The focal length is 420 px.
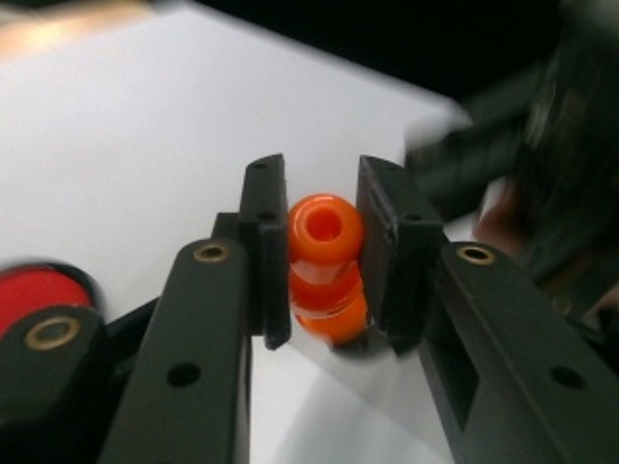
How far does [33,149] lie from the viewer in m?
0.283

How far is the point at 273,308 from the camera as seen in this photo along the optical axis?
0.084 m

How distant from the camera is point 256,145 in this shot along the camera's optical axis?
33.6cm

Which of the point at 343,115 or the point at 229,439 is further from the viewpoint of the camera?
the point at 343,115

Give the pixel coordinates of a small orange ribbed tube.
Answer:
[325, 265]

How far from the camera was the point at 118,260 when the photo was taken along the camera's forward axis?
232 millimetres

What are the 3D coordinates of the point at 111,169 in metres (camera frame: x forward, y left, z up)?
(0.285, 0.137, 0.044)

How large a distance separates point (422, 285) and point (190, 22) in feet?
1.673

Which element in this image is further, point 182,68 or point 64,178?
point 182,68

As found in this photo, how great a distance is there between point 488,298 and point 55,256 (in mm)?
231

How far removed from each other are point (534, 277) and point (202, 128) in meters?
0.279

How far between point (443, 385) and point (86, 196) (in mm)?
254

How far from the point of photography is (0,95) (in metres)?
0.320

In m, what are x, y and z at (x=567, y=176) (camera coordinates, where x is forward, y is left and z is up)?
(0.140, -0.084, 0.018)

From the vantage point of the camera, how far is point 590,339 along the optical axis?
68 mm

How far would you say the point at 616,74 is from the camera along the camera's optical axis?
125mm

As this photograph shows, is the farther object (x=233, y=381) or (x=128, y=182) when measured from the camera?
(x=128, y=182)

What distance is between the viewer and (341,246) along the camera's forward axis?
0.100 metres
